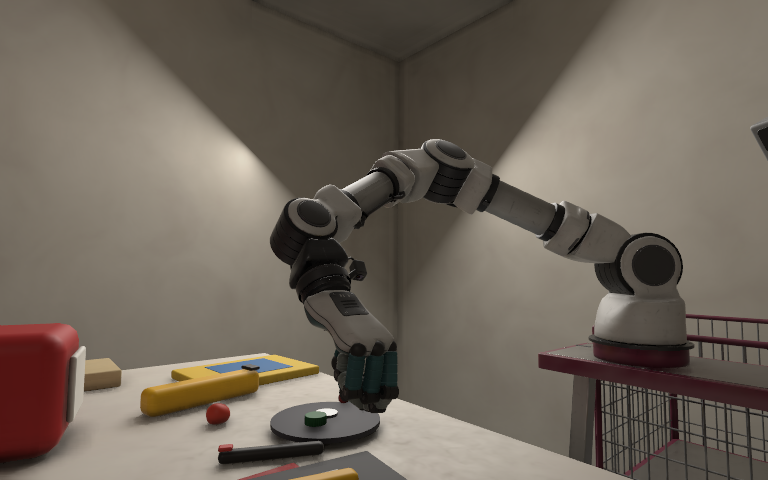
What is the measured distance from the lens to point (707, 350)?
5.724ft

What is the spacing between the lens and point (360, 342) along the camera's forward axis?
438 mm

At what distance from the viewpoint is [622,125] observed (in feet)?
6.687

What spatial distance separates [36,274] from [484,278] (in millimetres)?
2207

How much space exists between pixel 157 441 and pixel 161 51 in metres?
2.144

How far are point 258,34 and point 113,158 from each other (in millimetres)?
1110

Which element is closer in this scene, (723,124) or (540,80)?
(723,124)

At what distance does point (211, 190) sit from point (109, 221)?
50.5 cm

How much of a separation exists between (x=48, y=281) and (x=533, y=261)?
230.6 centimetres

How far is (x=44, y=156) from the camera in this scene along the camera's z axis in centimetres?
190.4

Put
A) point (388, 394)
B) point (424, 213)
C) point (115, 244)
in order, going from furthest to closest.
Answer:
point (424, 213) > point (115, 244) > point (388, 394)

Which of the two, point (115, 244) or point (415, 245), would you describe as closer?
point (115, 244)

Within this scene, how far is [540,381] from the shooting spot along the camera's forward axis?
228.7cm

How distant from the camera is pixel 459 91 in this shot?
9.257 ft

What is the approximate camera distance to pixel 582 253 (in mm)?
818

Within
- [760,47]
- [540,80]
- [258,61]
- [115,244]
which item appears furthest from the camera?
[258,61]

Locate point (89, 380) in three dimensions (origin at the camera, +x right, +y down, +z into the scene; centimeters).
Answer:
(-66.0, 31.5, 97.9)

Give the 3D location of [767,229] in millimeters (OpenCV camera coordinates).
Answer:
(1425, -39, 1624)

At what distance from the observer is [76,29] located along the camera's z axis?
78.80 inches

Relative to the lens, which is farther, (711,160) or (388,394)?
(711,160)

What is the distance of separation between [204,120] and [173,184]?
15.49 inches

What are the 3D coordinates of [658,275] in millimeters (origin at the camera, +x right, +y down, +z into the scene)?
(496, 64, 789)

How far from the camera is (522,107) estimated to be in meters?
2.456
